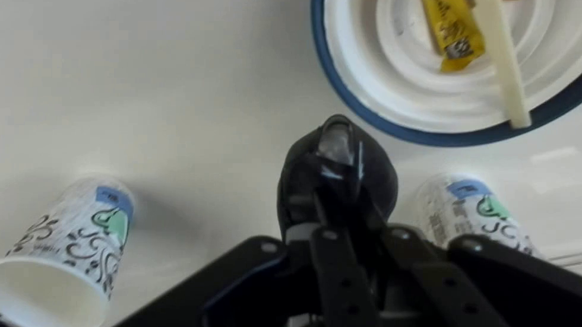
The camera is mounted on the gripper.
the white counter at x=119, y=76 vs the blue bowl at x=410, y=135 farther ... The white counter
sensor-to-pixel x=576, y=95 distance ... 261 mm
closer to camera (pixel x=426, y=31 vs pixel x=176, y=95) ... Pixel x=426, y=31
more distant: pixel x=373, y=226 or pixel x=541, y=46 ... Pixel x=541, y=46
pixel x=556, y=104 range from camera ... 266 mm
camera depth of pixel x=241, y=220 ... 402 mm
